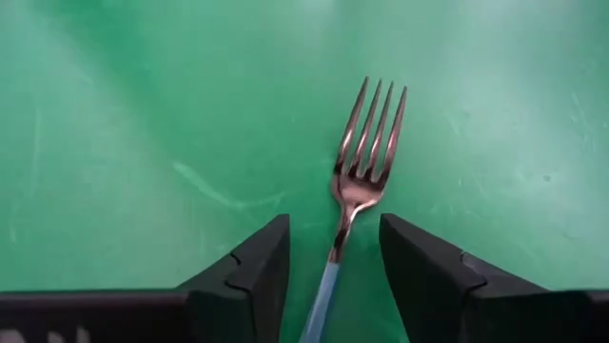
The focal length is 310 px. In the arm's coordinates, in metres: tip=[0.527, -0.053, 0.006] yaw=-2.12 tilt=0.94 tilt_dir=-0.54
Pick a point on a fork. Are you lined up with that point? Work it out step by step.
Fork: pixel (358, 184)
Going straight down, the gripper lands at: (336, 228)
Error right in the image ≈ 0.008 m
Error up in the image ≈ 0.017 m
Image right, in the arm's axes = (cos(yaw), sin(yaw)) = (cos(-2.12), sin(-2.12)) = (-0.522, -0.853)
Image up, in the arm's axes = (-sin(yaw), cos(yaw)) = (0.853, -0.522)
Move = error right × image right + error up × image up = 0.008 × (-0.522, -0.853) + 0.017 × (0.853, -0.522) = (0.010, -0.016) m
Goal = tip + move = (0.527, -0.053) + (0.010, -0.016) = (0.537, -0.069) m
Length of the move = √(0.010² + (-0.016)²) = 0.019 m
Lined up (within 0.02 m)? 0.019 < 0.02, so yes
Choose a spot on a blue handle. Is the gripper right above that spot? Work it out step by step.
Blue handle: pixel (314, 328)
Going straight down, the gripper lands at: (336, 228)
Error right in the image ≈ -0.008 m
Error up in the image ≈ -0.032 m
Image right, in the arm's axes = (cos(yaw), sin(yaw)) = (cos(-2.12), sin(-2.12)) = (-0.522, -0.853)
Image up, in the arm's axes = (-sin(yaw), cos(yaw)) = (0.853, -0.522)
Move = error right × image right + error up × image up = -0.008 × (-0.522, -0.853) + (-0.032) × (0.853, -0.522) = (-0.023, 0.024) m
Goal = tip + move = (0.527, -0.053) + (-0.023, 0.024) = (0.504, -0.029) m
Length of the move = √((-0.023)² + 0.024²) = 0.033 m
Lined up (within 0.02 m)? 0.033 ≥ 0.02, so no
